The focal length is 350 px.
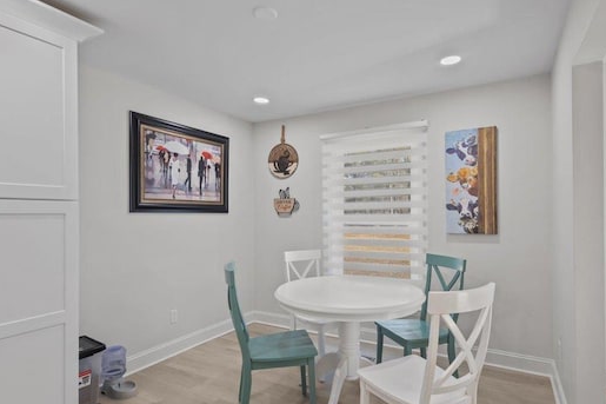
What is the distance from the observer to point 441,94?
3186 millimetres

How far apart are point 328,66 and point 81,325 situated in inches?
105

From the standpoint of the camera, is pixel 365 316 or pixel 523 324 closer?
pixel 365 316

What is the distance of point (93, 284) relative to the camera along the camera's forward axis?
270 centimetres

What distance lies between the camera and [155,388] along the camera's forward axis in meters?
2.62

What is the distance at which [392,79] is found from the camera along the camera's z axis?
293 centimetres

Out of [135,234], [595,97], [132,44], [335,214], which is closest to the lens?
[595,97]

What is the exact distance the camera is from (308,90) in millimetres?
3214

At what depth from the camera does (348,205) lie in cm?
364

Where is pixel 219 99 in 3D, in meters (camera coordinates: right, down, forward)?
(-0.81, -1.00, 3.48)

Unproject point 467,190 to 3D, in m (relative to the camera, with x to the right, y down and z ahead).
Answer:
(1.45, -0.10, 3.00)

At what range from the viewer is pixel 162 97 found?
3246 millimetres

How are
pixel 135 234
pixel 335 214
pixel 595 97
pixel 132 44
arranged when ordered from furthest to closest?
1. pixel 335 214
2. pixel 135 234
3. pixel 132 44
4. pixel 595 97

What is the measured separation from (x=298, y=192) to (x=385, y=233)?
1119 mm

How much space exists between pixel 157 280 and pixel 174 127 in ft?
4.63

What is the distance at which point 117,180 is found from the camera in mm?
2892

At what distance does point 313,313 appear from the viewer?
2007 mm

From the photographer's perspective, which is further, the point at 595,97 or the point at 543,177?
the point at 543,177

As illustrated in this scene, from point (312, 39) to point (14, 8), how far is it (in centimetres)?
156

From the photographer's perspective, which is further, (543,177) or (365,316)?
(543,177)

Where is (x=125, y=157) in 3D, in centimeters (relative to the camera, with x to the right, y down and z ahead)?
(-146, -37, 295)

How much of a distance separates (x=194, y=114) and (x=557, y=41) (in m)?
3.04

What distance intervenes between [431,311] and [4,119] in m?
2.17
